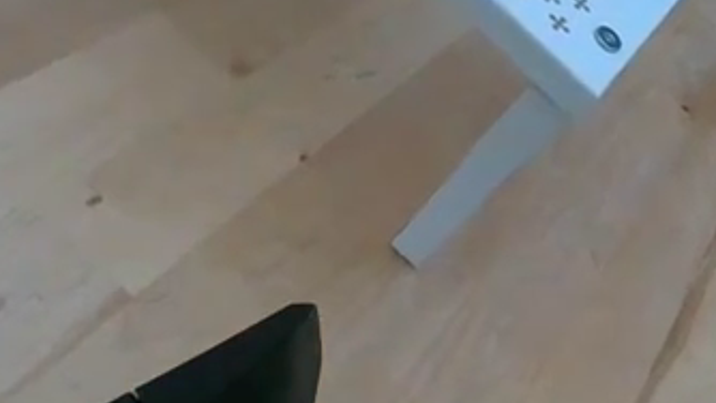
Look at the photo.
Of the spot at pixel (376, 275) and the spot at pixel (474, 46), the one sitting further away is the spot at pixel (474, 46).
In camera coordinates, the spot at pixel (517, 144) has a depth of 222 mm.
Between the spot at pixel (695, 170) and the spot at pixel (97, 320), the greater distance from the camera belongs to the spot at pixel (695, 170).
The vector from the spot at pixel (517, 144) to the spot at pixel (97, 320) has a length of 153 mm.
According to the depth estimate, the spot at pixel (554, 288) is 321 mm from the camera.
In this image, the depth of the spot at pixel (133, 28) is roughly 313 mm.
